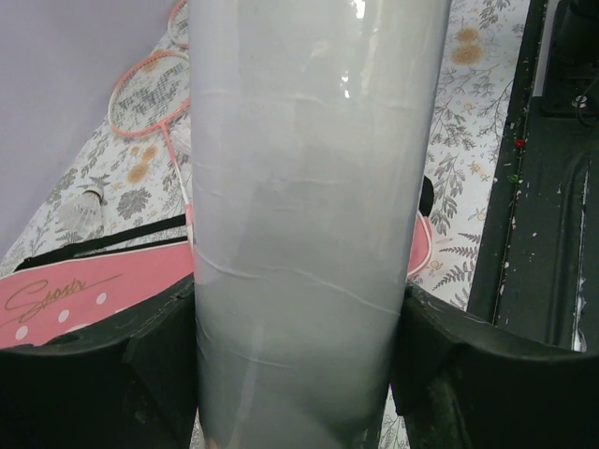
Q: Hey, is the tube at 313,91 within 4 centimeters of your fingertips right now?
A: no
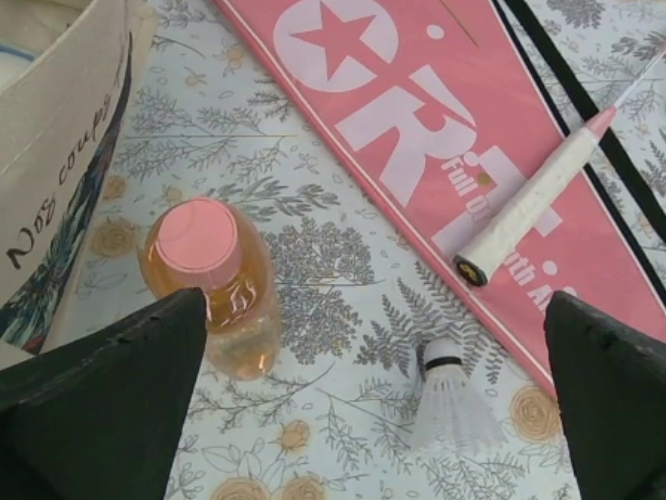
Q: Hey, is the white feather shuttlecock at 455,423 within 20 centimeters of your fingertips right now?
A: no
